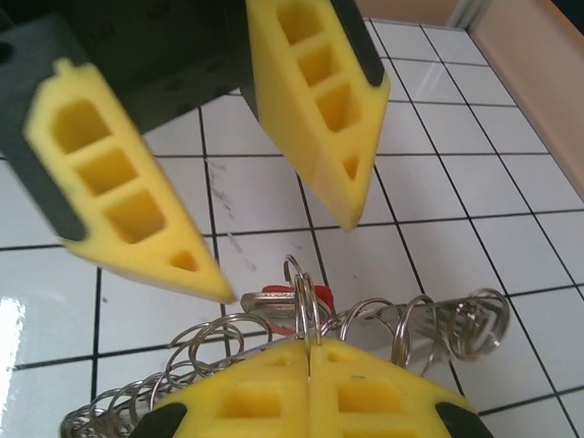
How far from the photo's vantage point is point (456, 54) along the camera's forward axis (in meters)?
0.679

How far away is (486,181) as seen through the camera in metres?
0.518

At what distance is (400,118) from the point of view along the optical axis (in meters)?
0.549

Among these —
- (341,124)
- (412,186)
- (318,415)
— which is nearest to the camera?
(318,415)

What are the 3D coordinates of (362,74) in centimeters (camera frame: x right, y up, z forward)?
(1.8, 3.7, 10.2)

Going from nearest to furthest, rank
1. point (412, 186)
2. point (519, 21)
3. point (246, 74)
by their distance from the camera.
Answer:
point (246, 74)
point (412, 186)
point (519, 21)

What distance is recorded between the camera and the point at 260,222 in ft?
1.340

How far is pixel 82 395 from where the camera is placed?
294 mm

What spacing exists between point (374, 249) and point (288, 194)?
10.9cm

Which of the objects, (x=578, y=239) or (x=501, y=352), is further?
(x=578, y=239)

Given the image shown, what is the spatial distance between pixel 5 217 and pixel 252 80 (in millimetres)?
329

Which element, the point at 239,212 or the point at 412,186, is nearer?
the point at 239,212

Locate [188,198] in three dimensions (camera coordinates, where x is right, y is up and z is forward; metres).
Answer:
(-0.103, 0.021, 0.405)

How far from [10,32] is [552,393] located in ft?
1.543

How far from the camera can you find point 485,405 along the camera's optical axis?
35.5cm

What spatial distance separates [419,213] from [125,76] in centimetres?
39.4

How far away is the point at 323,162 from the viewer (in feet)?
0.345

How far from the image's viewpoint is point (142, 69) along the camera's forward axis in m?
0.124

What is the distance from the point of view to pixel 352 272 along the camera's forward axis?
15.72 inches

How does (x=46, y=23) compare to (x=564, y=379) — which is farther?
(x=564, y=379)

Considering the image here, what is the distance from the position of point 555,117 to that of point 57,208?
0.724m

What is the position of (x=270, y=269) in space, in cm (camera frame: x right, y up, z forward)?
(-2.0, -4.8, 38.2)

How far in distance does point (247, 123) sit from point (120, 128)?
40.1 cm
